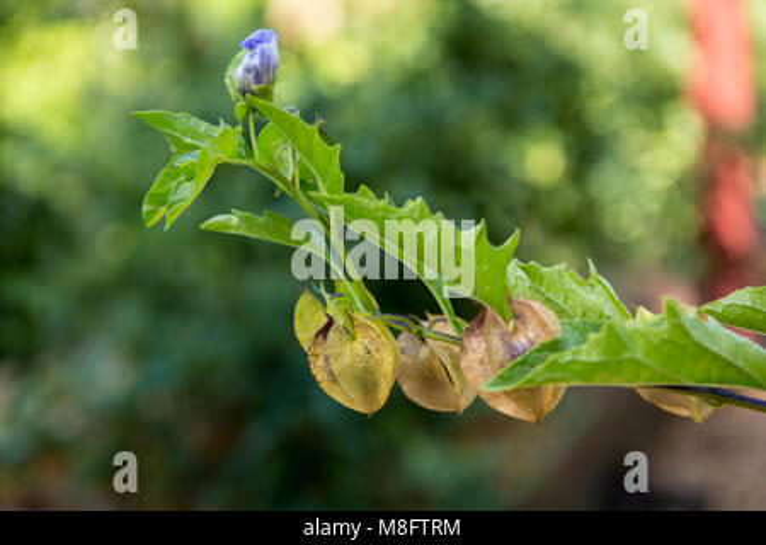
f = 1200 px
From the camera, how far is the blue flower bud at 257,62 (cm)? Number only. 32.9
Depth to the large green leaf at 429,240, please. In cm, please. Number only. 29.5
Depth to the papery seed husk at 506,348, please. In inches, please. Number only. 11.6
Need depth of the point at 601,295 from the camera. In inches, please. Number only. 12.9
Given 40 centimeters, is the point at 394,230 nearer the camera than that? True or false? true
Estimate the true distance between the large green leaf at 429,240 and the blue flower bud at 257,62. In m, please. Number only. 0.076
